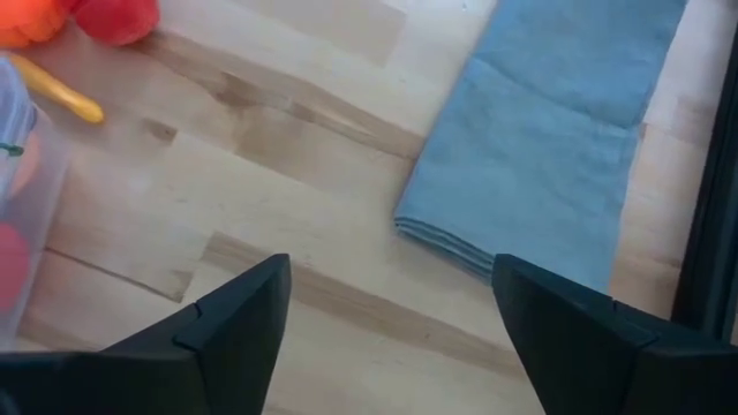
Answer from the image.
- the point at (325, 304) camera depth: 213mm
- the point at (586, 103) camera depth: 243mm
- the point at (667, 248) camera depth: 245mm
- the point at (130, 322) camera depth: 199mm
